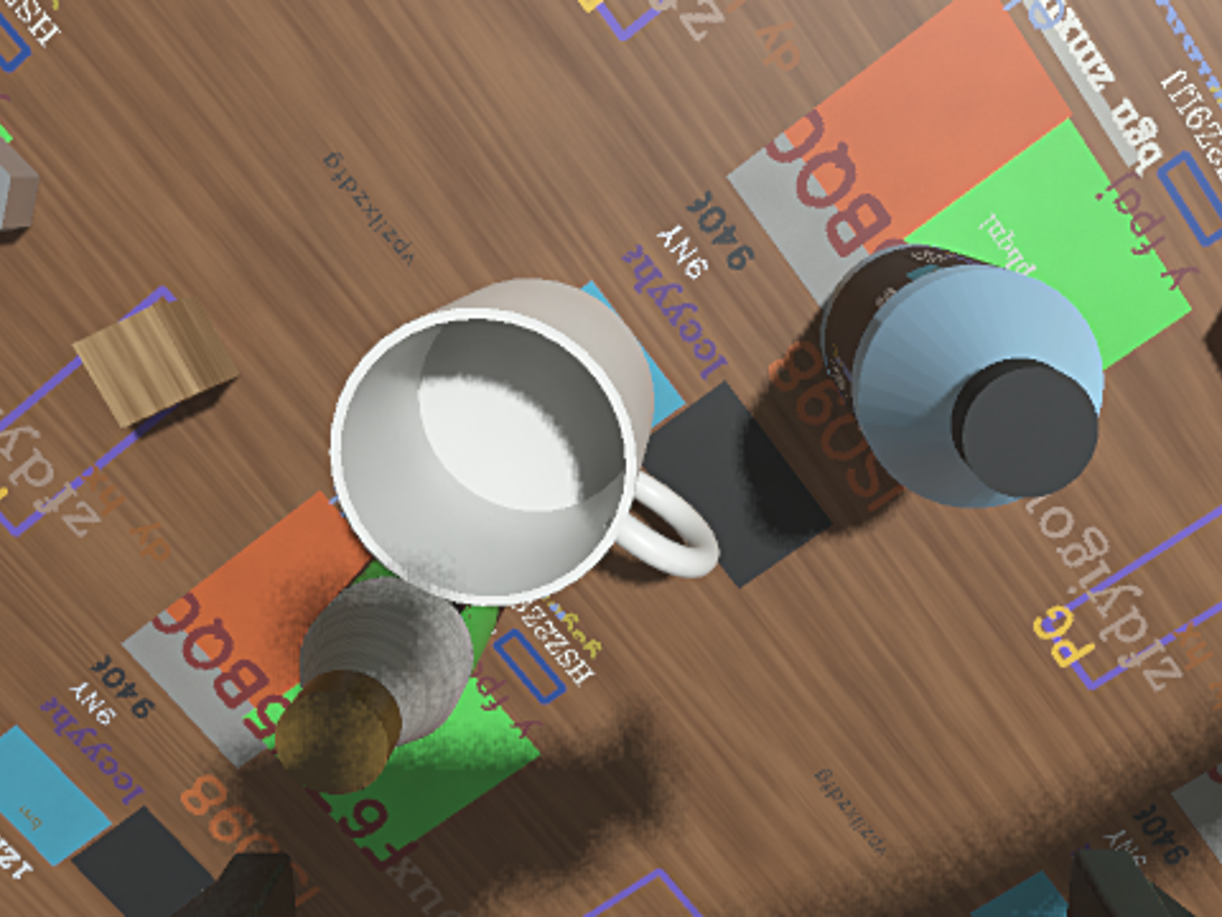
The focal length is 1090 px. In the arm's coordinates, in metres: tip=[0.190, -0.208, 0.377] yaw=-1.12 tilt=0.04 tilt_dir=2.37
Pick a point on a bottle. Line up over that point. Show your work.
Bottle: at (963, 375)
Spot straight below the gripper: (706, 428)
Offset right in the image ≈ 0.063 m
Offset up in the image ≈ 0.045 m
Image right, in the arm's axes = (cos(yaw), sin(yaw)) = (cos(-1.12), sin(-1.12)) = (0.436, -0.900)
Image up, in the arm's axes = (-sin(yaw), cos(yaw)) = (0.900, 0.436)
Move = offset right × image right + offset up × image up = 0.063 × (0.436, -0.900) + 0.045 × (0.900, 0.436) = (0.068, -0.037) m
Target = tip + move = (0.190, -0.208) + (0.068, -0.037) = (0.258, -0.245) m
Length of the move = √(0.068² + (-0.037)²) = 0.077 m
Lined up before the move (within 0.02 m)? 0.077 ≥ 0.02, so no
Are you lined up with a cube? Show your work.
Cube: at (156, 360)
Spot straight below the gripper: (706, 428)
Offset right in the image ≈ -0.187 m
Offset up in the image ≈ 0.031 m
Image right, in the arm's axes = (cos(yaw), sin(yaw)) = (cos(-1.12), sin(-1.12)) = (0.436, -0.900)
Image up, in the arm's axes = (-sin(yaw), cos(yaw)) = (0.900, 0.436)
Move = offset right × image right + offset up × image up = -0.187 × (0.436, -0.900) + 0.031 × (0.900, 0.436) = (-0.054, 0.182) m
Target = tip + move = (0.190, -0.208) + (-0.054, 0.182) = (0.136, -0.026) m
Length of the move = √((-0.054)² + 0.182²) = 0.190 m
Lined up (within 0.02 m)? 0.190 ≥ 0.02, so no
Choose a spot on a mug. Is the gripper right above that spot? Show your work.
Mug: at (507, 449)
Spot straight below the gripper: (706, 428)
Offset right in the image ≈ -0.074 m
Offset up in the image ≈ -0.008 m
Image right, in the arm's axes = (cos(yaw), sin(yaw)) = (cos(-1.12), sin(-1.12)) = (0.436, -0.900)
Image up, in the arm's axes = (-sin(yaw), cos(yaw)) = (0.900, 0.436)
Move = offset right × image right + offset up × image up = -0.074 × (0.436, -0.900) + (-0.008) × (0.900, 0.436) = (-0.039, 0.063) m
Target = tip + move = (0.190, -0.208) + (-0.039, 0.063) = (0.151, -0.145) m
Length of the move = √((-0.039)² + 0.063²) = 0.074 m
Lined up (within 0.02 m)? 0.074 ≥ 0.02, so no
